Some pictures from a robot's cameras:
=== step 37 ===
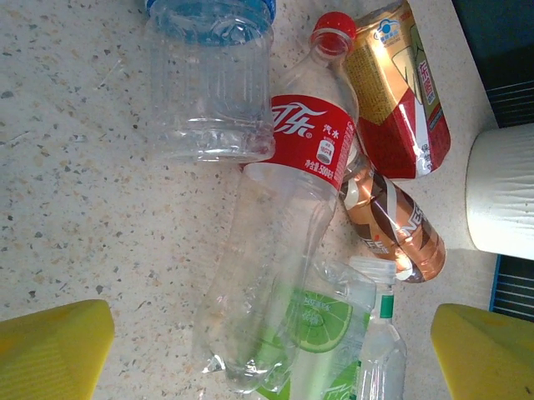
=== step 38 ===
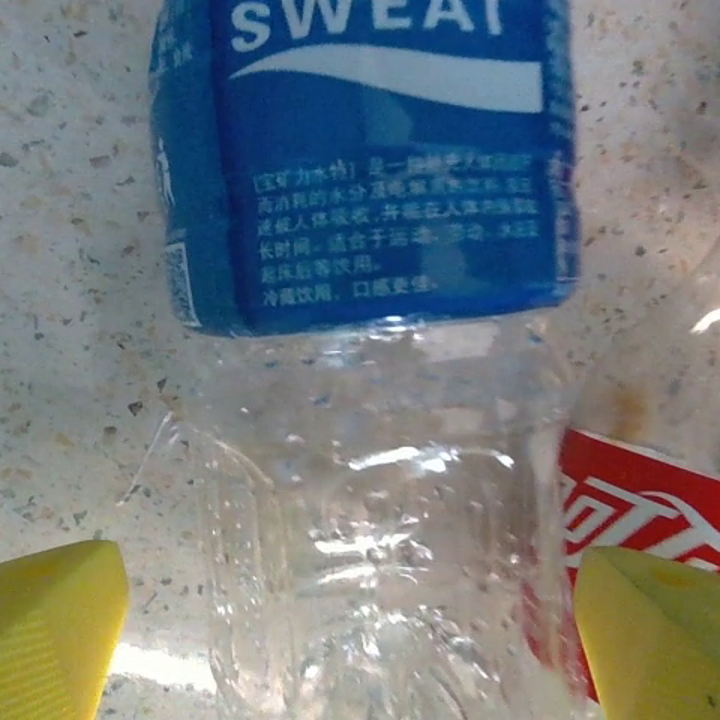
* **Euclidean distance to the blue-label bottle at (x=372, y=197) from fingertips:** 60 millimetres
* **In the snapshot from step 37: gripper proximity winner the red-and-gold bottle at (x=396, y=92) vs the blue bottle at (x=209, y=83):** The blue bottle
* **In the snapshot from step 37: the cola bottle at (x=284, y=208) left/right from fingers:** 7 millimetres right
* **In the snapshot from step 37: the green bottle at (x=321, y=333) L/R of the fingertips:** Right
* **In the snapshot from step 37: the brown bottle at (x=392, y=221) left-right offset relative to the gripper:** 98 millimetres right
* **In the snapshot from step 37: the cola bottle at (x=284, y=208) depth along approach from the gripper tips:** 94 millimetres
